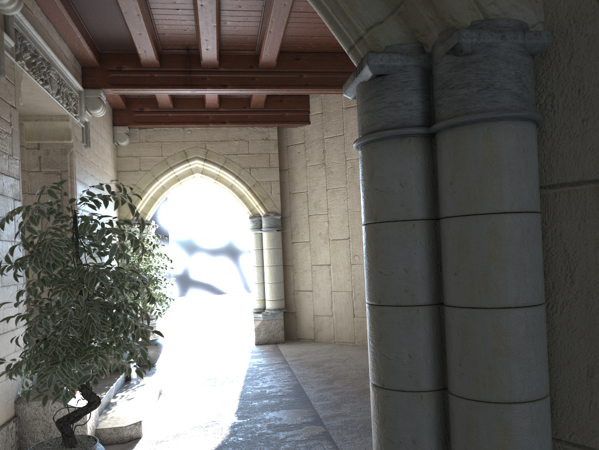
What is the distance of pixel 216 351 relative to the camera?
21.7 ft

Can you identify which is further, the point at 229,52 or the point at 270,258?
the point at 270,258

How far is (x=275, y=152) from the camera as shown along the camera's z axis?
706 cm

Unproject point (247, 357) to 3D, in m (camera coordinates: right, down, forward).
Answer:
(-0.62, 1.29, 6.18)

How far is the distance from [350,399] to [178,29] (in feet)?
12.0

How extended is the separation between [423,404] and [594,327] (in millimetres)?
475

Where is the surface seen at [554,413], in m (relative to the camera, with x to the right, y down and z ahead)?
(0.69, 0.44, 1.40)

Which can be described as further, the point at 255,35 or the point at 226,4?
the point at 255,35

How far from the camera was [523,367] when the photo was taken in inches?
49.8

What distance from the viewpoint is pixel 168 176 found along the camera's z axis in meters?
6.91

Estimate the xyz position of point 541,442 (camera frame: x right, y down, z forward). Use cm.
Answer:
(60, 48, 128)

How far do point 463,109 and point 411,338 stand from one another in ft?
2.01

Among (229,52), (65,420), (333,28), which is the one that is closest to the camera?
(333,28)

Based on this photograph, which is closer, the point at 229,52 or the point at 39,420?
the point at 39,420

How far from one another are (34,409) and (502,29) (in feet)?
10.6

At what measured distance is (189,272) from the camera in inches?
342

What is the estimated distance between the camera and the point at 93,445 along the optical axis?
8.31 ft

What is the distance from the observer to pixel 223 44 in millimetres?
5207

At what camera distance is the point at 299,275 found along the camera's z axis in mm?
7167

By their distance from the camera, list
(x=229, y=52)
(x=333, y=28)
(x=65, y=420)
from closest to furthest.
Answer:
(x=333, y=28), (x=65, y=420), (x=229, y=52)

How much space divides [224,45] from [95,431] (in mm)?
3774

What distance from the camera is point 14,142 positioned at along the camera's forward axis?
335 cm

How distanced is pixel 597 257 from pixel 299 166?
235 inches
